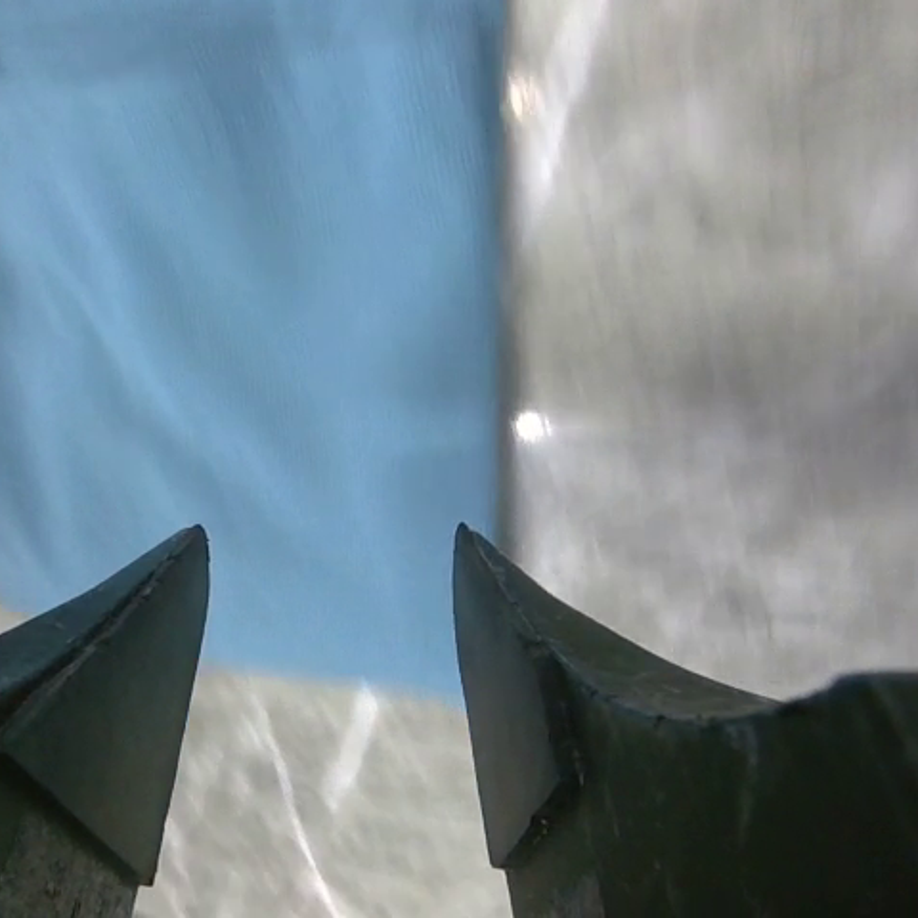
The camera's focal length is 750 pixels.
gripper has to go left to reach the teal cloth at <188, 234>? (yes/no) yes
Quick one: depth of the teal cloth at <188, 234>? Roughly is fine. Estimated at 0.21 m.
